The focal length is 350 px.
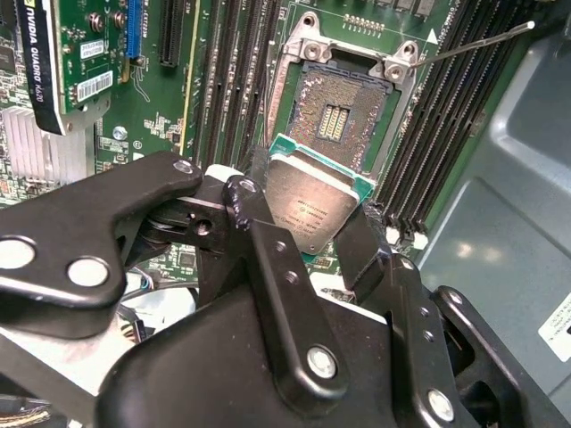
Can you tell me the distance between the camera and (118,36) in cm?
16.1

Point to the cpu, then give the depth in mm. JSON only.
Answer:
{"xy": [308, 201], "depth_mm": 147}

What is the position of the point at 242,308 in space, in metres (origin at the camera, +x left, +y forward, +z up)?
(0.009, 0.073, -0.020)

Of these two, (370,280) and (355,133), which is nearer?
(370,280)

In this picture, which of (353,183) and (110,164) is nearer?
(353,183)

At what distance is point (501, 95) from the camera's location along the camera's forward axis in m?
0.203

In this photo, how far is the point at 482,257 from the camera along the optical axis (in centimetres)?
19.7

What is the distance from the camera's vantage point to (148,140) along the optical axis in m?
0.210

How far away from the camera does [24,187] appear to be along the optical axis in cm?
22.3

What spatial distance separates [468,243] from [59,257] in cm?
21.1

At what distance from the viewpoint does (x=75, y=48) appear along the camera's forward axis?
0.128 meters

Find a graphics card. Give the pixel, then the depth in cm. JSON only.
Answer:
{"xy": [67, 63], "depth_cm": 12.5}

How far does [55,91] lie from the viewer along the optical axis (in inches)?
5.02

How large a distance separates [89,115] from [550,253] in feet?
0.706

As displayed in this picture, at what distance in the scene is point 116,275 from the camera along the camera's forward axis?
0.064 meters

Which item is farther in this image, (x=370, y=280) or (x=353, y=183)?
(x=353, y=183)

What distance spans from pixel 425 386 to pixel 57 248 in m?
0.075

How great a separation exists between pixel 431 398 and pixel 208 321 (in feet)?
0.148

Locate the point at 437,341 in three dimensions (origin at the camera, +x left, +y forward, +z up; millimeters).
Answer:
(-37, 85, -31)
